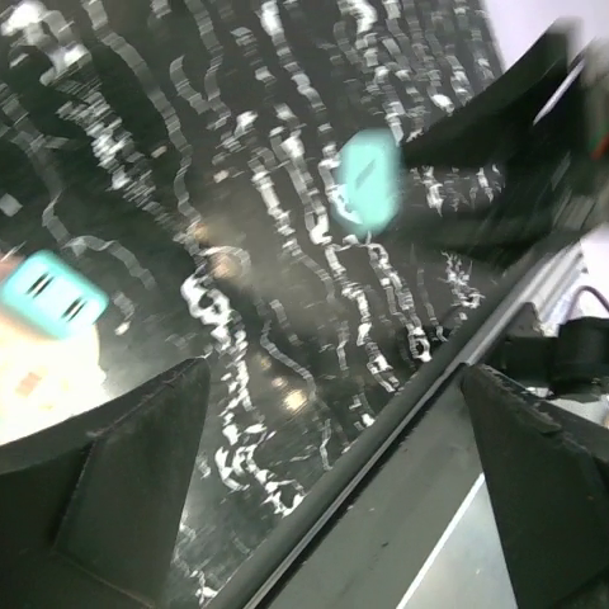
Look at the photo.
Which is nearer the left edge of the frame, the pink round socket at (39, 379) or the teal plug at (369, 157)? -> The pink round socket
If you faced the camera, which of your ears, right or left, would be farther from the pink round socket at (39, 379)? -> Left
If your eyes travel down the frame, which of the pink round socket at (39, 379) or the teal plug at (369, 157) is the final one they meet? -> The pink round socket
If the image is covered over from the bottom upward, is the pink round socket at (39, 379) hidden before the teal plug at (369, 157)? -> Yes
